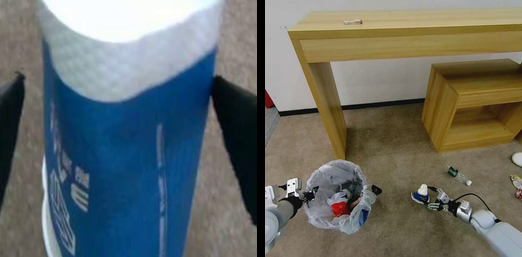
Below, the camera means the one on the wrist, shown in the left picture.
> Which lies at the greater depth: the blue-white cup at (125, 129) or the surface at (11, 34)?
surface at (11, 34)
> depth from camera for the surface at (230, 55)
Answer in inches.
13
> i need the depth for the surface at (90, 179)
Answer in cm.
13
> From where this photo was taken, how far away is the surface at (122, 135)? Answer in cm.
12
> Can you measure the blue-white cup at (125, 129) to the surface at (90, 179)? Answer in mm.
22
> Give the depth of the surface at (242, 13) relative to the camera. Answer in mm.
363
